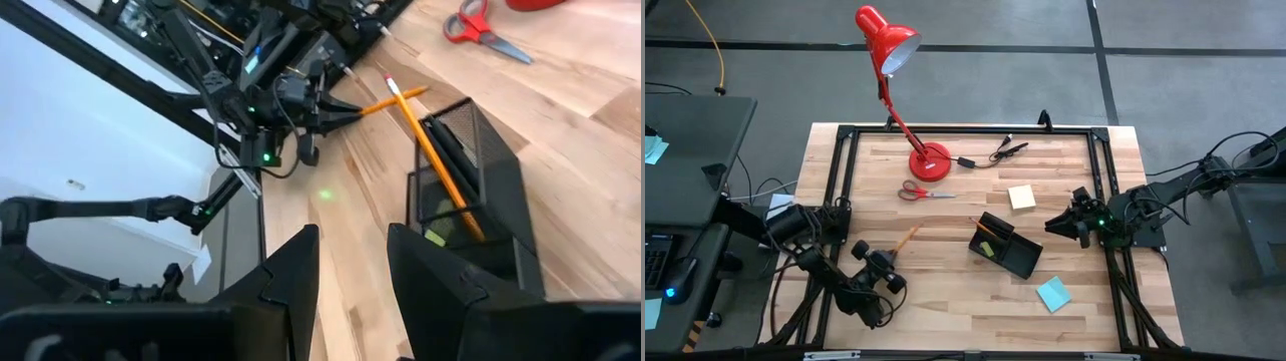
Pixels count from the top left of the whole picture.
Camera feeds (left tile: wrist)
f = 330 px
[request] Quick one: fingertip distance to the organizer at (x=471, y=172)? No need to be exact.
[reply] 18 cm
